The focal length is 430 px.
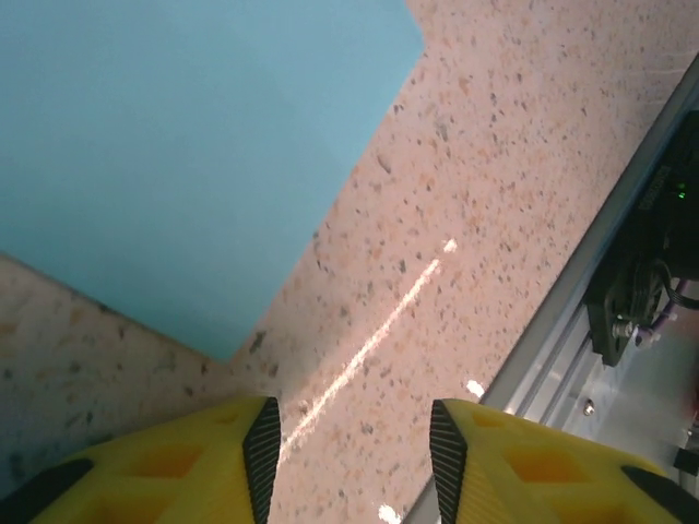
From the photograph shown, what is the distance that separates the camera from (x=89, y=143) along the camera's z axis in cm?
6.7

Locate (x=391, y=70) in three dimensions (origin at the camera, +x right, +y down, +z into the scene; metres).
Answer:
(0.011, -0.048, 0.107)

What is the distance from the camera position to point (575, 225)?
0.204m

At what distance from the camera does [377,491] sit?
5.27 inches

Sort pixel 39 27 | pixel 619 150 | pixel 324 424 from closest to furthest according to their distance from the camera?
pixel 39 27, pixel 324 424, pixel 619 150

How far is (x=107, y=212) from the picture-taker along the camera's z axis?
7.0 cm

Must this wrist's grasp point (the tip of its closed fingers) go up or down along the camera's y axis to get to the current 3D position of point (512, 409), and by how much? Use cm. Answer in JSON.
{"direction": "down", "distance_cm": 3.2}

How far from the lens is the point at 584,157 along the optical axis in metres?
0.199

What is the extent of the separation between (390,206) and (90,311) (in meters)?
0.074

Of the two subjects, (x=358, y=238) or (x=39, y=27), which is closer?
(x=39, y=27)

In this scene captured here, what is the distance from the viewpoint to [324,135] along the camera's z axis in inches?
3.82

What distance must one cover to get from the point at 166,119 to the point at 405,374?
0.098 m

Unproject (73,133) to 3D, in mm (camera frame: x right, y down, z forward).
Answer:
(-43, -20, 65)

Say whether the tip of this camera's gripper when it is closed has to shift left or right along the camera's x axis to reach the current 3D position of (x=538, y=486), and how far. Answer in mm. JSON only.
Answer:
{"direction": "right", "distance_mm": 24}

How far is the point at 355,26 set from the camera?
0.319 feet

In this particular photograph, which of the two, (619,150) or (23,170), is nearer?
(23,170)

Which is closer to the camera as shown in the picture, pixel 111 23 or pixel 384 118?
pixel 111 23

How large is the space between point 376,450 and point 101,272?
9.5 cm

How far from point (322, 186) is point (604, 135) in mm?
179

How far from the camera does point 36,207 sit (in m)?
0.064

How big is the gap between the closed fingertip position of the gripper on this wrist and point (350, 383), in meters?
0.024

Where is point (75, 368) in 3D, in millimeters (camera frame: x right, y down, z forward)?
(-46, 18, 71)

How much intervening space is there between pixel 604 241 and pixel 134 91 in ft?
0.806

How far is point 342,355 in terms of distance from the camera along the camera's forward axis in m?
0.113

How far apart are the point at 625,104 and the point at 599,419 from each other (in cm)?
20.6

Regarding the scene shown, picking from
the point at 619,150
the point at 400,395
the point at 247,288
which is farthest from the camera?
the point at 619,150

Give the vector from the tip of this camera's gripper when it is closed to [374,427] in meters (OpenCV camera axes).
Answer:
(0.006, 0.015, 0.034)
